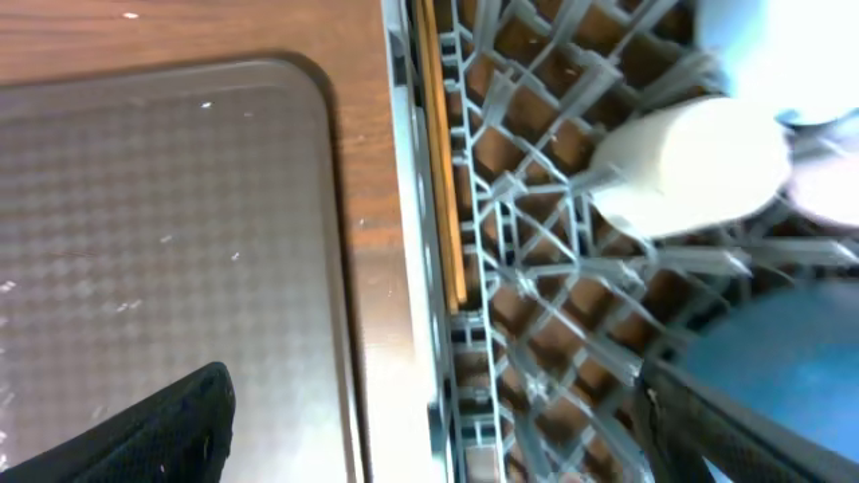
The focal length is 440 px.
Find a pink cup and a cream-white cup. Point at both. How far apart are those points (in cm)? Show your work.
Pink cup: at (832, 195), depth ≈ 25.6 cm
Cream-white cup: at (691, 164), depth ≈ 20.6 cm
Gap across the image ≈ 11.6 cm
Depth gap = 25.6 - 20.6 = 5.0 cm
Distance = √(gap across the image² + depth gap²) = √(11.6² + 5.0²) = 12.6 cm
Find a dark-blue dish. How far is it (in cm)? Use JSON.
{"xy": [785, 356], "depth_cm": 21.1}
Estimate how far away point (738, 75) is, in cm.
24.7
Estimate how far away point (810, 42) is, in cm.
21.5
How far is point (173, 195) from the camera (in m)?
0.327
